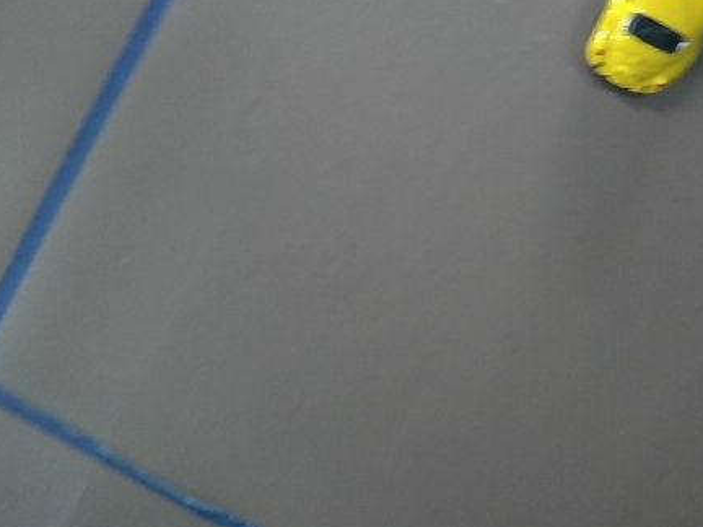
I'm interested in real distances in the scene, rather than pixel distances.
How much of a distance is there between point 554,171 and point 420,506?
0.18m

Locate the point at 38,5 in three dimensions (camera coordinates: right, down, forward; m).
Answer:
(-0.151, -0.125, 0.375)

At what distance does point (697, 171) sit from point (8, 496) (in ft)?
1.27

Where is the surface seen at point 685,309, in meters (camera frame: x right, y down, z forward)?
(0.166, 0.023, 0.365)

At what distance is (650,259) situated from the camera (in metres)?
0.36

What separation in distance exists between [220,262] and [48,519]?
0.16 metres

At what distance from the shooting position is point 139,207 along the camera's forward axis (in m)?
0.38

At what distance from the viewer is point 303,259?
1.245 feet

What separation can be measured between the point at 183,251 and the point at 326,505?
14.9cm

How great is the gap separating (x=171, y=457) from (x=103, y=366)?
5.8 centimetres

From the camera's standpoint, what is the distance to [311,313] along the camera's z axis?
1.255ft

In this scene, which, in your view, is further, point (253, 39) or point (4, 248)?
point (4, 248)

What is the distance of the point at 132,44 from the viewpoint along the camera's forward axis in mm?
373

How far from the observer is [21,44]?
378 mm

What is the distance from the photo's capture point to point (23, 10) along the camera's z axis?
376mm

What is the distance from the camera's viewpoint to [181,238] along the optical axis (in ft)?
1.26

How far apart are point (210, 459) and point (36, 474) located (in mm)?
91

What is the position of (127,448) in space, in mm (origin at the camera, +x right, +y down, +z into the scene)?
(-114, 94, 400)

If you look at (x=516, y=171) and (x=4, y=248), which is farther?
(x=4, y=248)

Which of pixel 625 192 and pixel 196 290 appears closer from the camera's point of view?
pixel 625 192

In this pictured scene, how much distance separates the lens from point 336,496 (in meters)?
0.39
